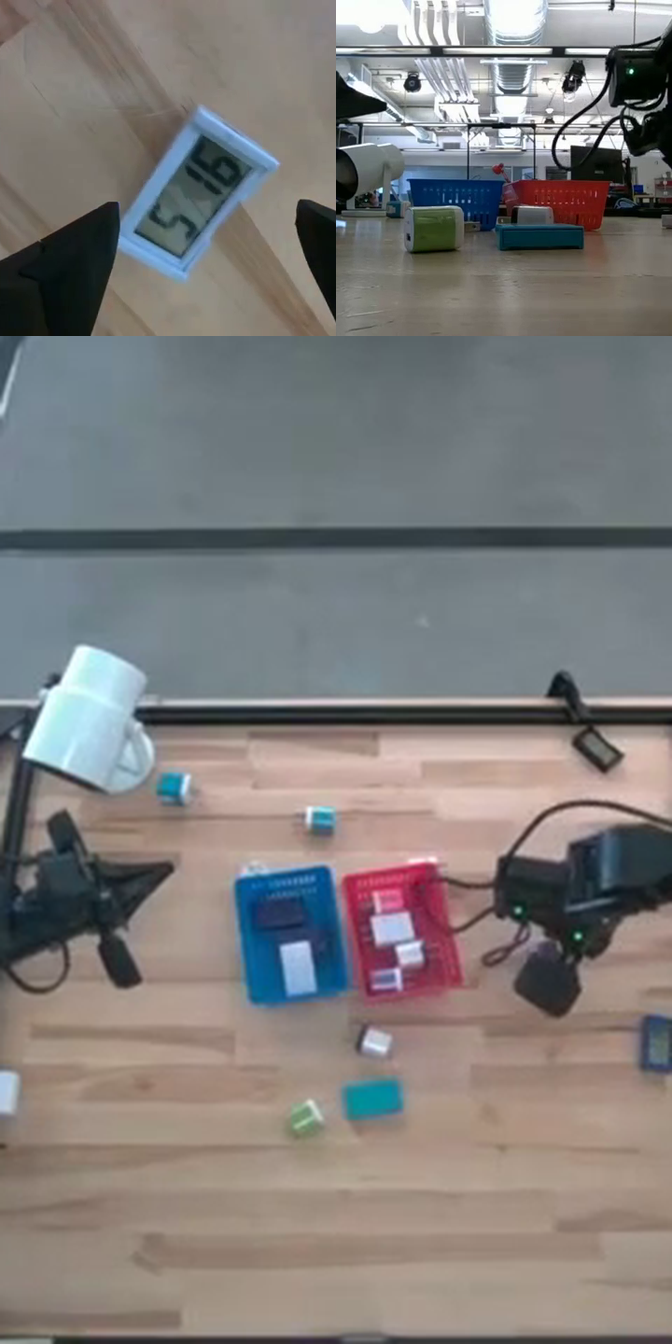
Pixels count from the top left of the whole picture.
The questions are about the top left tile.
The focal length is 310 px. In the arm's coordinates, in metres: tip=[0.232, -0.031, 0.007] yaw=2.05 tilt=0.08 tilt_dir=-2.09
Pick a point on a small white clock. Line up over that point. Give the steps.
Small white clock: pixel (195, 194)
Spot straight below the gripper: (214, 204)
Offset right in the image ≈ -0.007 m
Offset up in the image ≈ 0.005 m
Image right, in the arm's axes = (cos(yaw), sin(yaw)) = (cos(2.05), sin(2.05)) = (-0.461, 0.887)
Image up, in the arm's axes = (-sin(yaw), cos(yaw)) = (-0.887, -0.461)
Move = offset right · image right + offset up · image up = -0.007 · (-0.461, 0.887) + 0.005 · (-0.887, -0.461) = (-0.001, -0.009) m
Goal = tip + move = (0.232, -0.031) + (-0.001, -0.009) = (0.231, -0.040) m
Distance to move = √((-0.001)² + (-0.009)²) = 0.009 m
Lined up before the move (within 0.02 m)? 0.009 < 0.02, so yes
